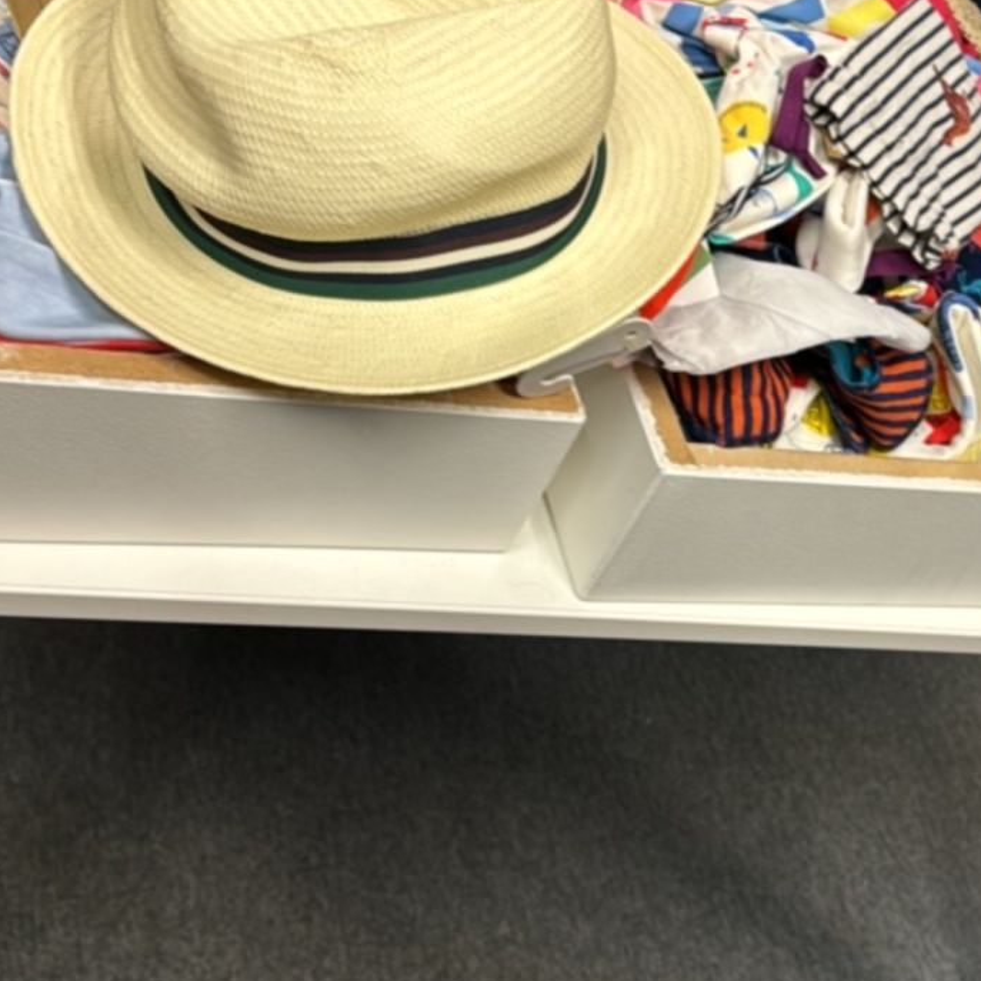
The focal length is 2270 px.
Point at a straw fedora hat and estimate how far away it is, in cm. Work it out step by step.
Pixel: (360, 139)
Edges: (14, 96), (711, 189)
Size in the image = √((711 - 14)² + (189 - 96)²) = 703 px
True size ≈ 29.2 cm
Distance = focal length × true size / size in the image = 2270 × 29.2 / 703 = 94.3 cm
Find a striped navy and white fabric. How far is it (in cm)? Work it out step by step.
Pixel: (917, 130)
Edges: (876, 32), (961, 246)
Size in the image = √((961 - 876)² + (246 - 32)²) = 230 px
True size ≈ 11.9 cm
Distance = focal length × true size / size in the image = 2270 × 11.9 / 230 = 117.4 cm
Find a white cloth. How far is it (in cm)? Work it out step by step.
Pixel: (771, 317)
Edges: (651, 326), (926, 323)
Size in the image = √((926 - 651)² + (326 - 323)²) = 275 px
True size ≈ 13.1 cm
Distance = focal length × true size / size in the image = 2270 × 13.1 / 275 = 108.1 cm
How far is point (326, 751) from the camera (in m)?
1.566
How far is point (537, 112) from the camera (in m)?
0.927
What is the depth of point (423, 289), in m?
0.953
